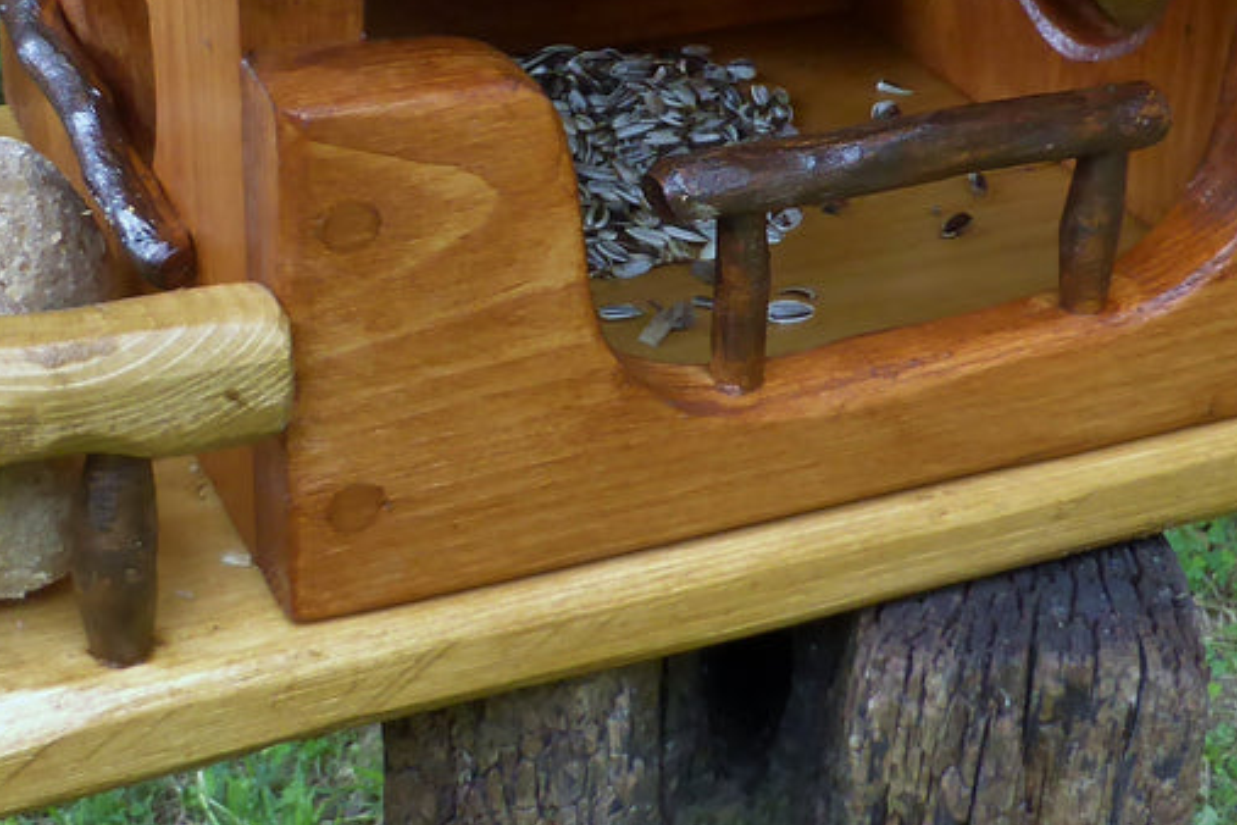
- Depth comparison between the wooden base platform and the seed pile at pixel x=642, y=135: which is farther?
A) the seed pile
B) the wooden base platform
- A
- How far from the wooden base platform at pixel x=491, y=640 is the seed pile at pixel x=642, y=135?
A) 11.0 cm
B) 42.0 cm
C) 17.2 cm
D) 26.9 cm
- D
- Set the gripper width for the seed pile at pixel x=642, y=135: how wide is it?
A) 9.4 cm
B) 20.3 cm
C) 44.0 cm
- A
